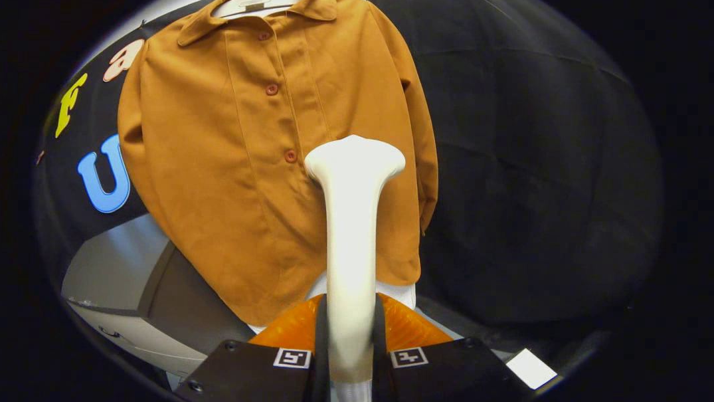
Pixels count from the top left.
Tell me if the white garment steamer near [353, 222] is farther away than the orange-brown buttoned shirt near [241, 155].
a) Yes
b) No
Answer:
b
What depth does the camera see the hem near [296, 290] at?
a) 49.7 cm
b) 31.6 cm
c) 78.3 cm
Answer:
b
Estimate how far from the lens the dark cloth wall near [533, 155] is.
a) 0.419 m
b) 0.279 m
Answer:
a
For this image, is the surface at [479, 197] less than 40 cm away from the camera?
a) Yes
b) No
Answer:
b
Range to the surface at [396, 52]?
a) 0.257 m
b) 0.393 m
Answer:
a
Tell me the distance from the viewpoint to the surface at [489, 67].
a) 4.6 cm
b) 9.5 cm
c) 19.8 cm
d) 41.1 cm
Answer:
d
